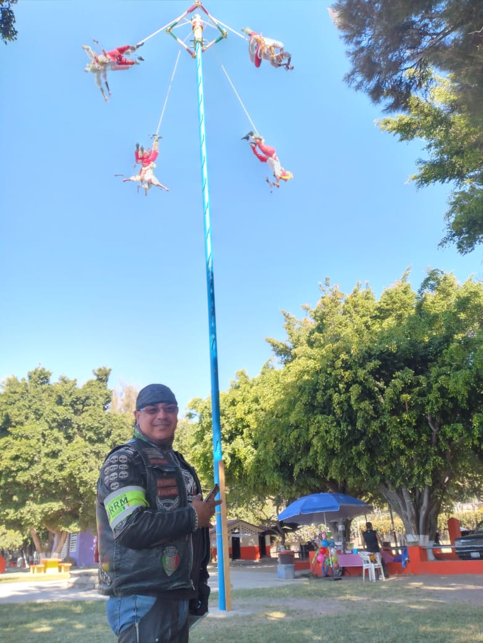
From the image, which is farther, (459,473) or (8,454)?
(8,454)

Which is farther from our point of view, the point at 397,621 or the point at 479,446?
the point at 479,446

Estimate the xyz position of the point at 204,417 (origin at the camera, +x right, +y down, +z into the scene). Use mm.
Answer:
(-1612, 4186, 22703)

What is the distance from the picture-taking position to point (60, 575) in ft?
74.9

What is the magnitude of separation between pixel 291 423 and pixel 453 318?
235 inches

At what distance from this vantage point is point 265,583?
558 inches

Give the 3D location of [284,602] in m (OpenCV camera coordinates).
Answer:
(0.79, 5.16, 9.52)

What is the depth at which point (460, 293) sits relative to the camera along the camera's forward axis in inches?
844

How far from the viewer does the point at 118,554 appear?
212cm

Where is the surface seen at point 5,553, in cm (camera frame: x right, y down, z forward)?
(-1979, 1943, 4347)

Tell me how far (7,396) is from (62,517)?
23.8 ft

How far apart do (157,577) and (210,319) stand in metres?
6.88

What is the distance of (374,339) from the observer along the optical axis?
1630 cm

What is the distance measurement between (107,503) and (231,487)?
898 inches

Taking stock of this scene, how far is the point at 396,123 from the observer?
44.0ft

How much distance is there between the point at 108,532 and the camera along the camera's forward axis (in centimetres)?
219

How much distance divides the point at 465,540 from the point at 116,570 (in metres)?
17.1

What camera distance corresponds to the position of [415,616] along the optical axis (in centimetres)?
725

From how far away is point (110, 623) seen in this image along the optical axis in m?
2.13

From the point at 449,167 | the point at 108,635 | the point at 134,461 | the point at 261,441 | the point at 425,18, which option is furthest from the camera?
the point at 261,441

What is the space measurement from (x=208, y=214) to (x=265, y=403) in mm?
11041

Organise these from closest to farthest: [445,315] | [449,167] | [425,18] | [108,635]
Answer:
[108,635], [425,18], [449,167], [445,315]

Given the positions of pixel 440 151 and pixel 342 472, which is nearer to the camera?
pixel 440 151
